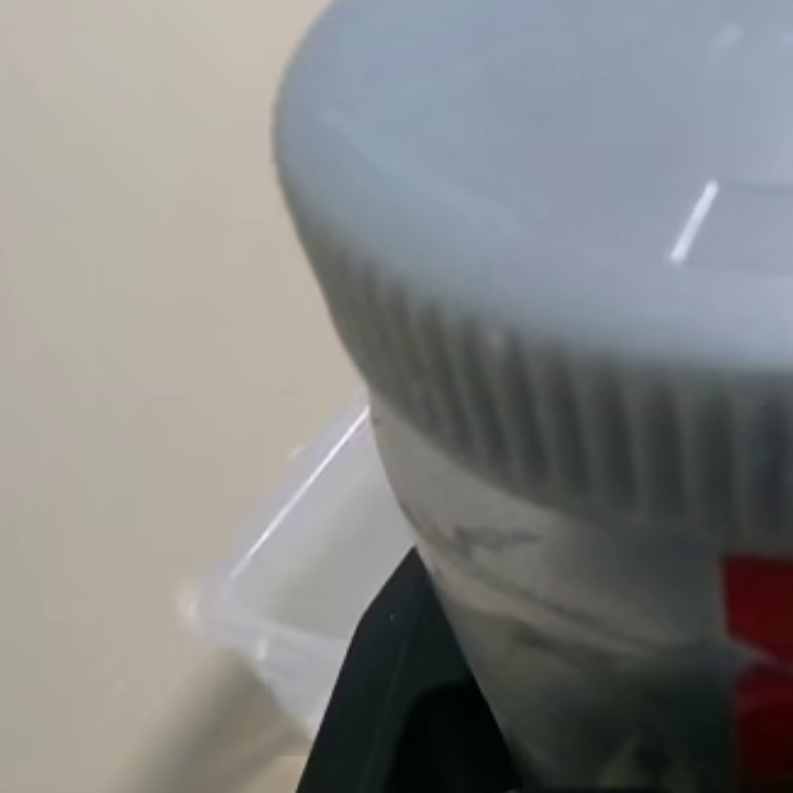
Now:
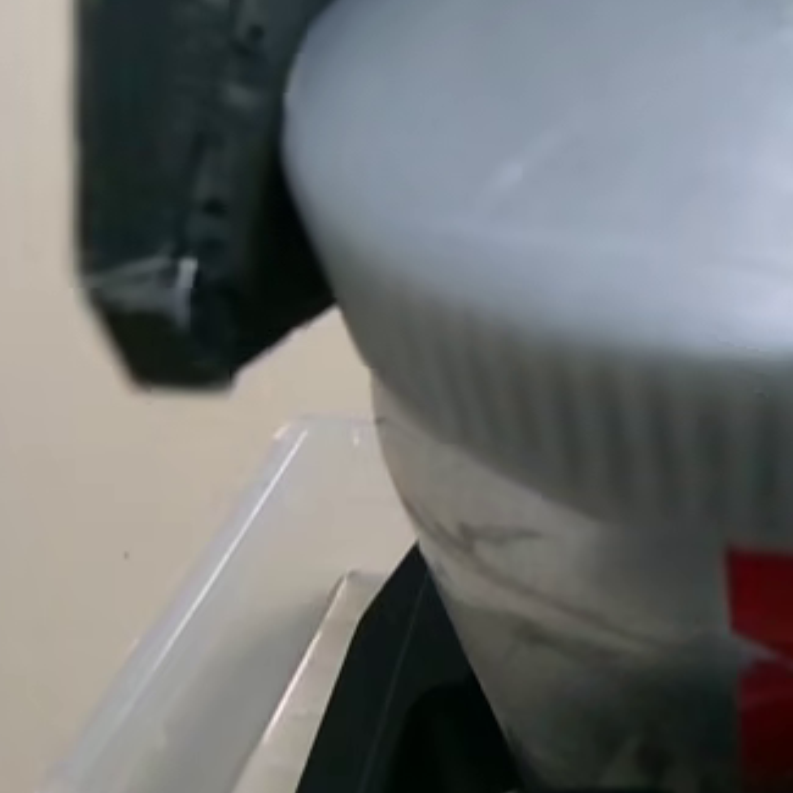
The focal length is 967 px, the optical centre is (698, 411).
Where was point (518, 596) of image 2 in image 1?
on the gripper
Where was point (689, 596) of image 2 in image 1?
on the gripper
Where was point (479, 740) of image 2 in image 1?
on the gripper
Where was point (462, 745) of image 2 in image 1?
on the gripper
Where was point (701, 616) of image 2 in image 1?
on the gripper
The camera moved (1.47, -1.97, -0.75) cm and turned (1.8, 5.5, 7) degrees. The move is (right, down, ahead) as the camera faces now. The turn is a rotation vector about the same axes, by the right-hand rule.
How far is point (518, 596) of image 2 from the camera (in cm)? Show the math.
Match in image 1: it moves with the camera, so can't triangulate
Depth ≈ 6.2 cm
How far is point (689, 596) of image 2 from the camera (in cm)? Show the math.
Match in image 1: it moves with the camera, so can't triangulate
Depth ≈ 5.5 cm
